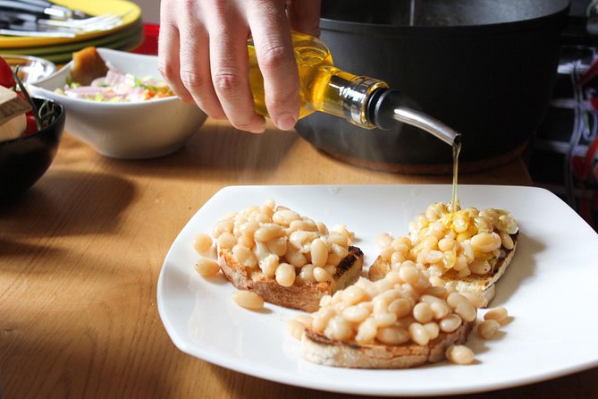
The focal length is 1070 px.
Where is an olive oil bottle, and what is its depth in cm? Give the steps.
Location: (344, 91)
Edges: (249, 57), (457, 134)
Span in pixels = sqrt((457 - 249)**2 + (134 - 57)**2) = 222 px
Physical span ~ 14.9 cm
Distance = focal length * physical span / span in pixels = 1070 * 14.9 / 222 = 71.8 cm
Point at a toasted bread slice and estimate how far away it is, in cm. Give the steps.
Location: (378, 352)
Edges: (303, 353), (464, 343)
Span in pixels = sqrt((464 - 303)**2 + (353 - 343)**2) = 161 px
Physical span ~ 9.6 cm
Distance = focal length * physical span / span in pixels = 1070 * 9.6 / 161 = 63.8 cm
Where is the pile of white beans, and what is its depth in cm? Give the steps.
Location: (391, 309)
Edges: (290, 326), (472, 304)
Span in pixels = sqrt((472 - 290)**2 + (326 - 304)**2) = 183 px
Physical span ~ 11.1 cm
Distance = focal length * physical span / span in pixels = 1070 * 11.1 / 183 = 64.9 cm
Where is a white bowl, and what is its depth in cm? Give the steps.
Location: (123, 116)
Edges: (29, 88), (197, 131)
Span in pixels = sqrt((197 - 29)**2 + (131 - 88)**2) = 173 px
Physical span ~ 15.0 cm
Distance = focal length * physical span / span in pixels = 1070 * 15.0 / 173 = 92.8 cm
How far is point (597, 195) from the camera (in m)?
0.97
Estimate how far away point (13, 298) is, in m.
0.74
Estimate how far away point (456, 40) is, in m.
0.81
